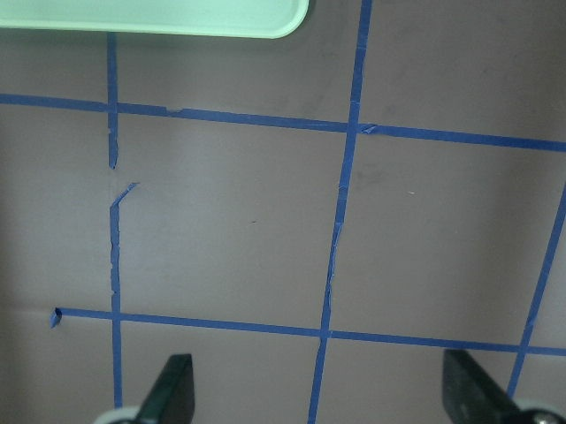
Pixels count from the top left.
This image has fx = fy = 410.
Between the surface at (216, 310) and the surface at (87, 19), the distance is 0.33 m.
The surface at (114, 62) lies at a distance from the surface at (508, 158) of about 0.41 m.
The distance from the camera to the surface at (339, 281) is 0.46 m.
Relative to the camera, the surface at (508, 158) sits at a depth of 0.42 m.
The surface at (87, 19) is at a depth of 0.39 m.
The scene depth at the surface at (114, 62) is 0.40 m.
The camera's distance to the surface at (485, 336) comes out to 0.48 m.
